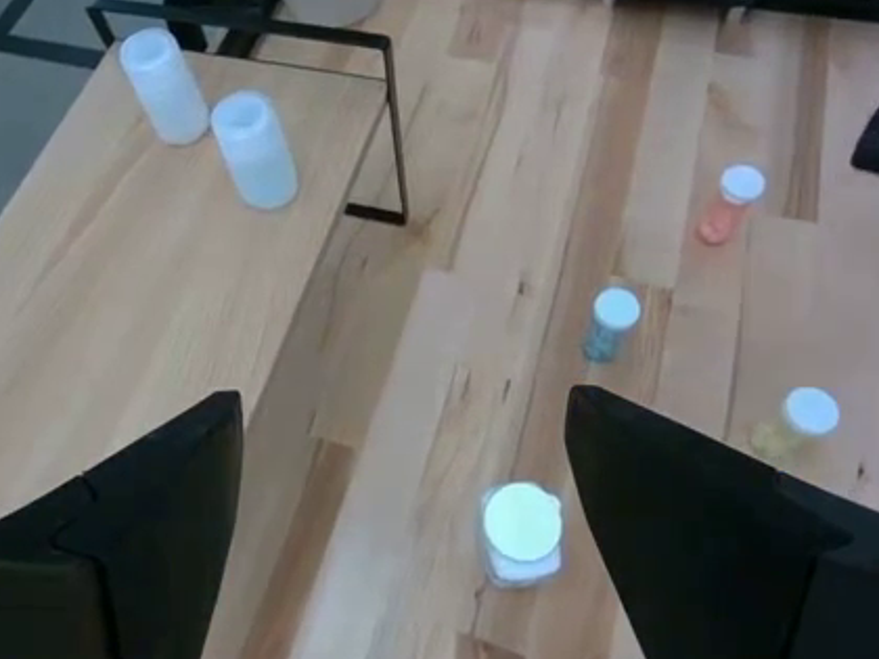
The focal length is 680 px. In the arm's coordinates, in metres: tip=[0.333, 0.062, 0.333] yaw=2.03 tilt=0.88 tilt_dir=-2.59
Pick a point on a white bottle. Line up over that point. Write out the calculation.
White bottle: pixel (151, 55)
Where the gripper would land: (427, 622)
Error right in the picture: about -0.128 m
Error up in the picture: about 0.257 m
Picture right, in the arm's axes = (cos(yaw), sin(yaw)) = (cos(2.03), sin(2.03)) = (-0.443, 0.896)
Picture up, in the arm's axes = (-sin(yaw), cos(yaw)) = (-0.896, -0.443)
Move = error right * picture right + error up * picture up = -0.128 * (-0.443, 0.896) + 0.257 * (-0.896, -0.443) = (-0.174, -0.229) m
Target = tip + move = (0.333, 0.062) + (-0.174, -0.229) = (0.159, -0.167) m
Length of the move = sqrt((-0.174)^2 + (-0.229)^2) = 0.288 m
Lined up before moving (within 0.02 m)? 0.288 >= 0.02, so no
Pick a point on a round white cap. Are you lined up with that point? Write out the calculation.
Round white cap: pixel (524, 511)
Where the gripper would land: (427, 622)
Error right in the picture: about 0.053 m
Error up in the picture: about 0.044 m
Picture right, in the arm's axes = (cos(yaw), sin(yaw)) = (cos(2.03), sin(2.03)) = (-0.443, 0.896)
Picture up, in the arm's axes = (-sin(yaw), cos(yaw)) = (-0.896, -0.443)
Move = error right * picture right + error up * picture up = 0.053 * (-0.443, 0.896) + 0.044 * (-0.896, -0.443) = (-0.063, 0.028) m
Target = tip + move = (0.333, 0.062) + (-0.063, 0.028) = (0.270, 0.090) m
Length of the move = sqrt((-0.063)^2 + 0.028^2) = 0.069 m
Lined up (within 0.02 m)? 0.069 >= 0.02, so no
